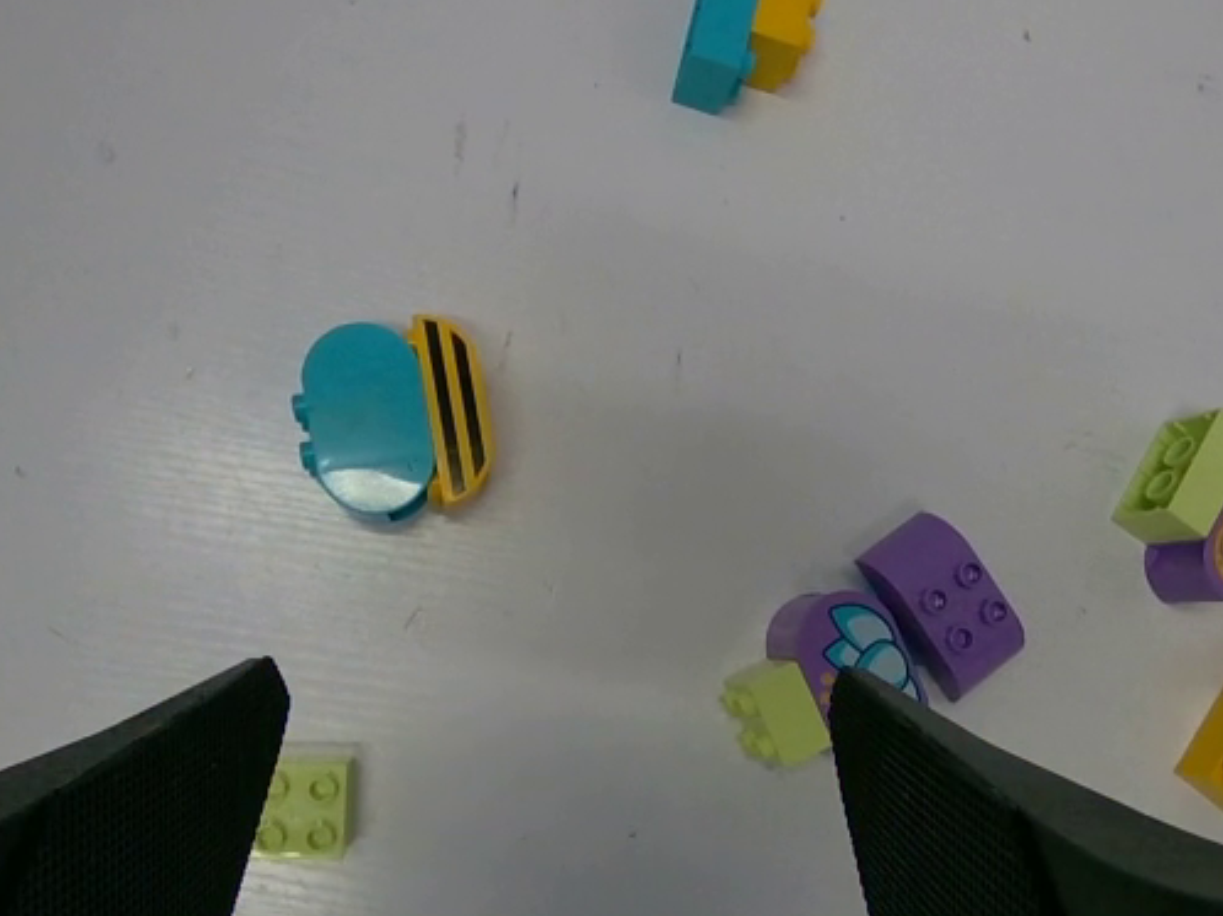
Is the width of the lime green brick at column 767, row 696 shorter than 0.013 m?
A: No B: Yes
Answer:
A
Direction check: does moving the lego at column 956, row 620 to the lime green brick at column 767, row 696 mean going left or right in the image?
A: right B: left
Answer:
B
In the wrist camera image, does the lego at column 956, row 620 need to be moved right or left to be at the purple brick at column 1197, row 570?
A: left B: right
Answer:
B
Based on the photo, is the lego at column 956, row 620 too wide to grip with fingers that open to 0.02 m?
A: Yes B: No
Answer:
A
